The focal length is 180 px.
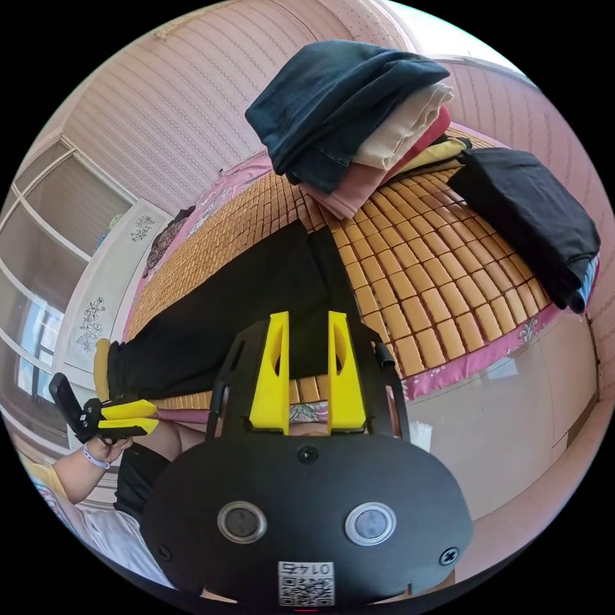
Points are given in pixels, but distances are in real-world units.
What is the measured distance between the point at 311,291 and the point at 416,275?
16.6 centimetres

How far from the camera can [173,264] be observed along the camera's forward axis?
862 millimetres

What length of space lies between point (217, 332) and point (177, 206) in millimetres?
2359

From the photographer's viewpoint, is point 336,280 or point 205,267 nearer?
point 336,280

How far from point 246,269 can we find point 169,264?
0.913m

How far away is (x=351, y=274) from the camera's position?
0.927 ft

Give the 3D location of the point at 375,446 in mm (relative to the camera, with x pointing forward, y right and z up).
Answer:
(44, 21, -41)

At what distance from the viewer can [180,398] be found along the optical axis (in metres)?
0.365

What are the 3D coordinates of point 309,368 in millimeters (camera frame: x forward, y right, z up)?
(248, 3, -80)

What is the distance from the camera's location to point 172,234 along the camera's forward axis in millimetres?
1203

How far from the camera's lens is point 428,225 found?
246 millimetres

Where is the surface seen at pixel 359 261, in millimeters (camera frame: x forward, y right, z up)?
(286, 85, 85)

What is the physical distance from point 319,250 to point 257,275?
14.4cm

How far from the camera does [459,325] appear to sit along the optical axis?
17.8 centimetres

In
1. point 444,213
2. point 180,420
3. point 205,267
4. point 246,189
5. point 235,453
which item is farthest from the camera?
point 246,189

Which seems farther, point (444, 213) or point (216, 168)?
point (216, 168)

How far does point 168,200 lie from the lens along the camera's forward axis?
1543 millimetres

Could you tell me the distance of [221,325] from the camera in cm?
35.9

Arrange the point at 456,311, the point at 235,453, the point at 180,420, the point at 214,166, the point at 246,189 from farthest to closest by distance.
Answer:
the point at 214,166
the point at 246,189
the point at 180,420
the point at 456,311
the point at 235,453

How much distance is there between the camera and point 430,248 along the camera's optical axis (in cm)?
23.2

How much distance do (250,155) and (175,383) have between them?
208.3cm

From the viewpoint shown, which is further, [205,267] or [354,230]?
[205,267]

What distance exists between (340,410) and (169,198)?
2660 mm
